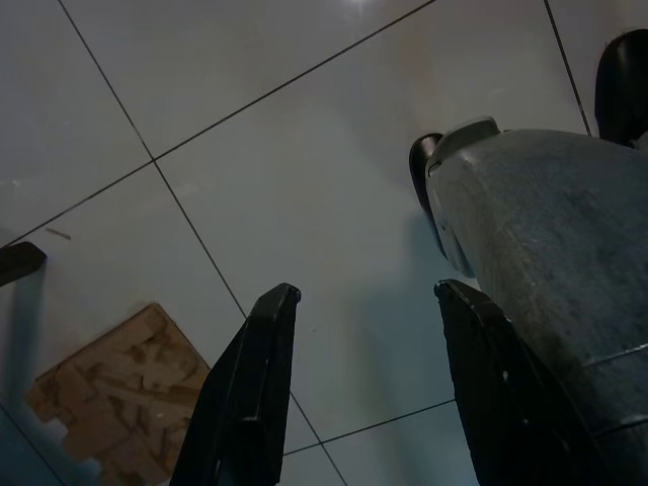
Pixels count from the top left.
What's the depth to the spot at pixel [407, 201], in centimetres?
about 60.5cm
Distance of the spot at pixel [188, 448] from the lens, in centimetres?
about 6.5cm
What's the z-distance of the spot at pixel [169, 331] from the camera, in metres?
about 0.711m
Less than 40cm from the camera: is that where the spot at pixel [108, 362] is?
no
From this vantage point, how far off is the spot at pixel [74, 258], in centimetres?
about 68.8cm
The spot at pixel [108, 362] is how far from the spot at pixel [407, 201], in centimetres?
about 59.8cm
